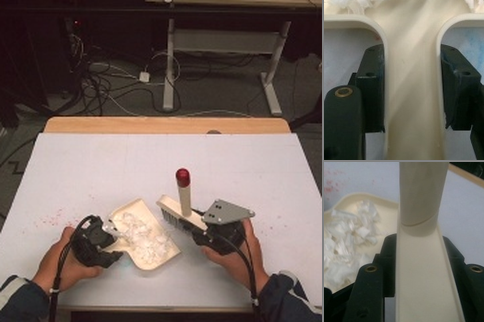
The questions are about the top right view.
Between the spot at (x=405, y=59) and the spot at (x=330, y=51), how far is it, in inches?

My estimate is 1.7 in.

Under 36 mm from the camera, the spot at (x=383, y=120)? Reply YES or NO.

NO

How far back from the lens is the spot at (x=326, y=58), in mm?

It's about 110 mm away.

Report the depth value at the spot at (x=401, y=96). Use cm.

Close to 9.7 cm.

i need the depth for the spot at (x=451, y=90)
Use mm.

Roughly 77 mm.

